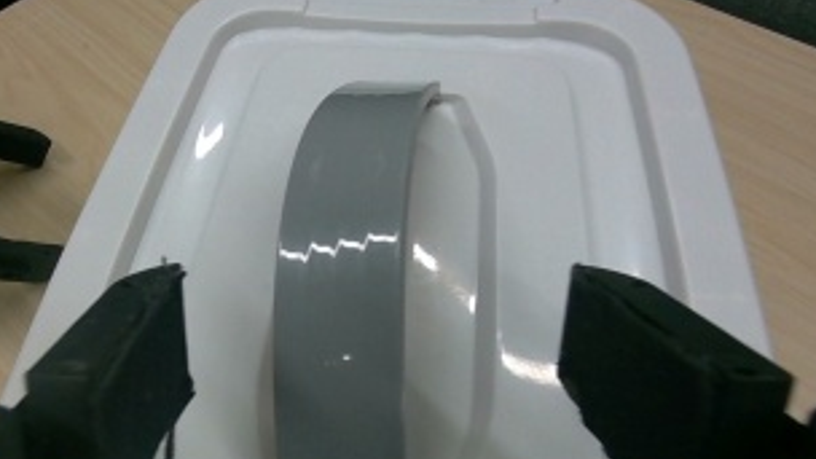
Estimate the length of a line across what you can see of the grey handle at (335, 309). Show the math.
True size ≈ 2.4 cm
Endpoints: (275, 305), (403, 315)
Apparent size = √((403 − 275)² + (315 − 305)²) = 128 px
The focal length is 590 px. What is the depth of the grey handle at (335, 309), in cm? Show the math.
Depth = focal length × true size ÷ apparent size = 590 × 2.4 ÷ 128 = 11.1 cm
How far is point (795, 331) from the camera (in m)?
0.26
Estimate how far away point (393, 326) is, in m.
0.11
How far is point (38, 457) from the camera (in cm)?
6.5
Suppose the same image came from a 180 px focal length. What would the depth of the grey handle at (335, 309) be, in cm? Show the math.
Depth = focal length × true size ÷ apparent size = 180 × 2.4 ÷ 128 = 3.4 cm
